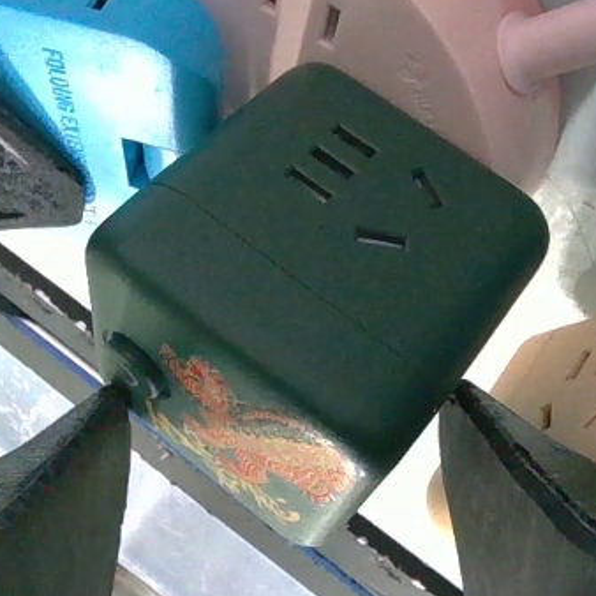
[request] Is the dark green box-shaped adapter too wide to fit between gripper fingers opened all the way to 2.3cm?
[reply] Yes.
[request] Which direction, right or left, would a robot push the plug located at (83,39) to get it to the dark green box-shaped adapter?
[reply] Right.
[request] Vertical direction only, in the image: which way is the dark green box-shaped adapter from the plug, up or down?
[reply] Down.
